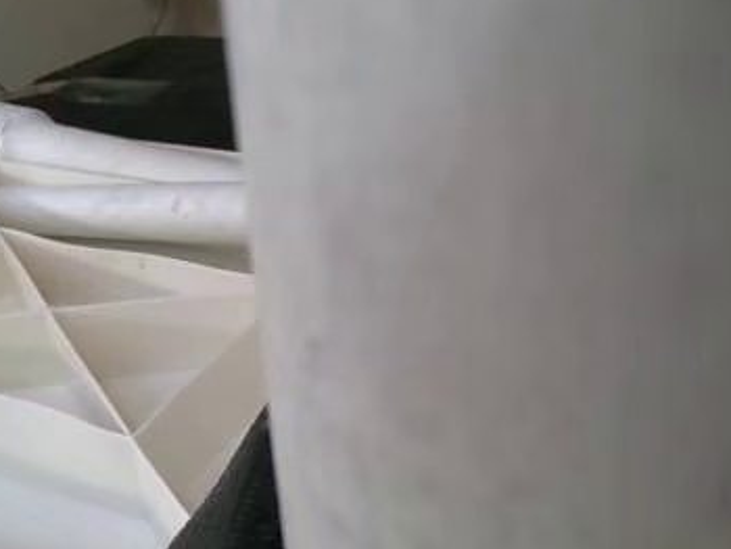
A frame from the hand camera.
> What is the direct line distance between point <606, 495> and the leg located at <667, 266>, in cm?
From point <606, 495> to the leg located at <667, 266> it is 1.5 cm.
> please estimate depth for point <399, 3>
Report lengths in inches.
Measured from the camera, point <399, 3> is 1.8 in away.
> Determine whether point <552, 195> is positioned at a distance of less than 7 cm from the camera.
yes
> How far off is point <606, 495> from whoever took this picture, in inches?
Along the camera's viewing axis, point <606, 495> is 2.0 in out.
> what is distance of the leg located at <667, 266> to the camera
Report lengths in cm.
The camera sees the leg located at <667, 266> at a depth of 4.5 cm.
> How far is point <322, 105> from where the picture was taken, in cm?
The distance between the lens and point <322, 105> is 5.0 cm.
